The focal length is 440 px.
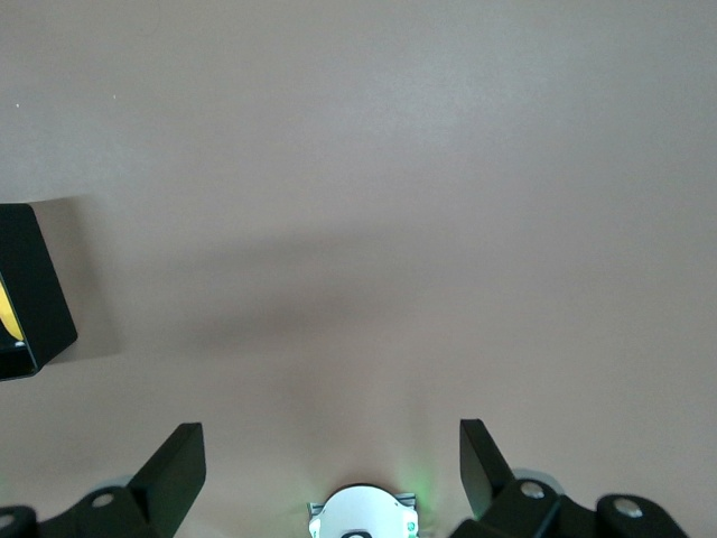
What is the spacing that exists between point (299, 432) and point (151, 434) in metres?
0.254

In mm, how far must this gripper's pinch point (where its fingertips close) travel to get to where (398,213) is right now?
488

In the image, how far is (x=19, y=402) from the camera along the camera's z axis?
2.381 ft

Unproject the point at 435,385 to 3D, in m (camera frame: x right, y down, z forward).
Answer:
(0.118, 0.182, 0.692)

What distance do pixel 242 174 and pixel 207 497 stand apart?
22.30 inches

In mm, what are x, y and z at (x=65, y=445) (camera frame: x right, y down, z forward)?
(-513, 303, 744)

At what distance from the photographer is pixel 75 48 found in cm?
58.4

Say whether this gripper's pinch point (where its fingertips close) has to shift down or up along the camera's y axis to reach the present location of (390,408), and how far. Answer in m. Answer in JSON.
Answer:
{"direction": "down", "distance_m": 0.164}

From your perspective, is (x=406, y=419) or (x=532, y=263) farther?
(x=406, y=419)

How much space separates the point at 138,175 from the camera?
24.59 inches

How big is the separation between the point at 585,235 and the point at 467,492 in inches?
22.73

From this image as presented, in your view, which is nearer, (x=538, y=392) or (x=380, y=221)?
(x=380, y=221)

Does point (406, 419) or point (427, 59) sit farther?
point (406, 419)

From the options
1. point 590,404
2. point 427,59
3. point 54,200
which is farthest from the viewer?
point 590,404

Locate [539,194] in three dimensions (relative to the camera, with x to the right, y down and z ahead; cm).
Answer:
(25.3, -10.8, 61.3)

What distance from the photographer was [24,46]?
1.922ft

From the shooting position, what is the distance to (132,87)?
0.595 m

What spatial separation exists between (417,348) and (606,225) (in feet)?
1.080

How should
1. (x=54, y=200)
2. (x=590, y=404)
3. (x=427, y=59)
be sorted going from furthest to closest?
(x=590, y=404) → (x=54, y=200) → (x=427, y=59)

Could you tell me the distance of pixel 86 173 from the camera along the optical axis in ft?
2.054

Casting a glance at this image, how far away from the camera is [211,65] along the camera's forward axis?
585mm

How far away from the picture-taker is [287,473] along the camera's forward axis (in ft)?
2.438

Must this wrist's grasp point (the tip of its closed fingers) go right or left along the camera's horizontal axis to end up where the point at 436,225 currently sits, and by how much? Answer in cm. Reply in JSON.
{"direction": "right", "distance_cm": 11.9}

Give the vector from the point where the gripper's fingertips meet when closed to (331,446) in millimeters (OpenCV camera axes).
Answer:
(-40, 236, 563)

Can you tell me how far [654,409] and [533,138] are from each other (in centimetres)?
47.7

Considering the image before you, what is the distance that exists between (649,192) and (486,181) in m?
0.231

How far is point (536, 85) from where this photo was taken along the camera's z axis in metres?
0.578
